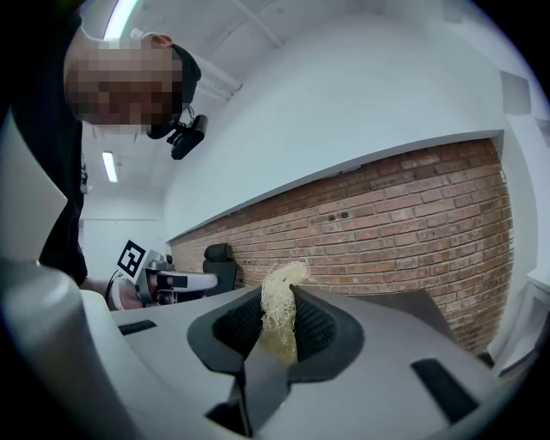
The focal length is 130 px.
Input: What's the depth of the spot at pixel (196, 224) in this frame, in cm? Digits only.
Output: 159.1
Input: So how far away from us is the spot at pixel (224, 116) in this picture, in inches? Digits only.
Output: 48.8
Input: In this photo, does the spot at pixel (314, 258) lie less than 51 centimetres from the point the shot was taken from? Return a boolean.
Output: False
